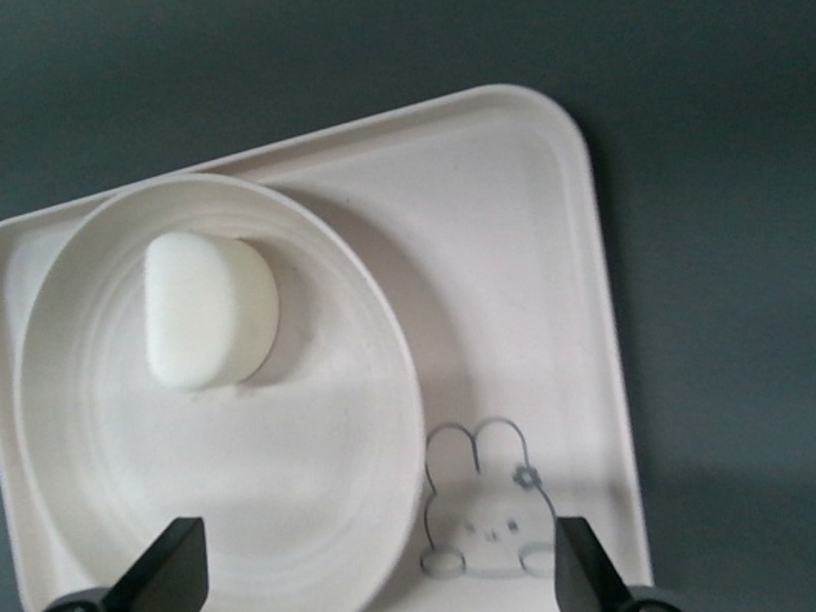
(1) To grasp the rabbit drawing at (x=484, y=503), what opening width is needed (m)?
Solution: ~0.047 m
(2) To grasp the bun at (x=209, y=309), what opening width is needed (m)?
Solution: ~0.049 m
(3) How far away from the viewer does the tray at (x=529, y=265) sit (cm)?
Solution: ~21.6 cm
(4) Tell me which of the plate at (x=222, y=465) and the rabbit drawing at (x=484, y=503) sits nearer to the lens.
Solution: the rabbit drawing
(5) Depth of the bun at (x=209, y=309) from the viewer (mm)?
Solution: ~215 mm
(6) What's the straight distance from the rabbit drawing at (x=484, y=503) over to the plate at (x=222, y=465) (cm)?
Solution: ~11.7 cm
